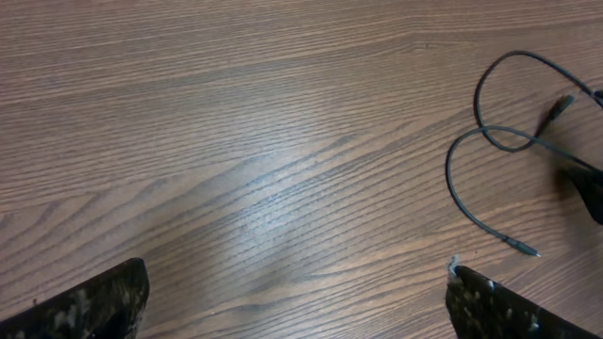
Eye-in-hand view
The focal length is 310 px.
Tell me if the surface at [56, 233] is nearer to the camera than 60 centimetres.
yes
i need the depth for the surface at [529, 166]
36.3 centimetres
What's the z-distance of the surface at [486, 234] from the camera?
33.4 centimetres
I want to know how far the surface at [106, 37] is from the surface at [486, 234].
43.4 centimetres
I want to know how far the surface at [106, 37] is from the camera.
28.2 centimetres
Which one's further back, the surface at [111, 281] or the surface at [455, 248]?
the surface at [455, 248]
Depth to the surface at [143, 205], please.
26.4 centimetres
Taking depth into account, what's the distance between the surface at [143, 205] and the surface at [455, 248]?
30.9 centimetres
